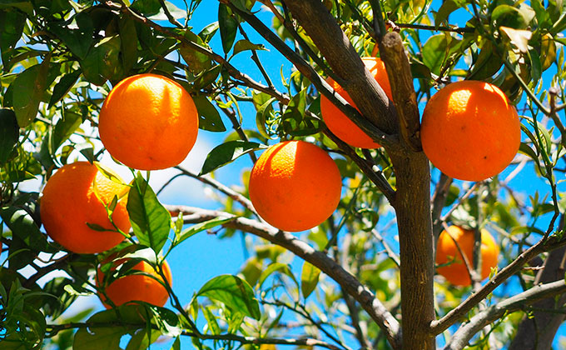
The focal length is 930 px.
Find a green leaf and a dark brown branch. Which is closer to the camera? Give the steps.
Green leaf: at (147, 215), depth: about 83.4 cm
Dark brown branch: at (402, 88), depth: about 68.9 cm
Depths: 68.9 < 83.4
Answer: dark brown branch
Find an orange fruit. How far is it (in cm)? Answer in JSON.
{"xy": [470, 130], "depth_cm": 69.4}
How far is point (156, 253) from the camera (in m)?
0.854
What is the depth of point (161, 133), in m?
0.735
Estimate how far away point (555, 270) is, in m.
1.103
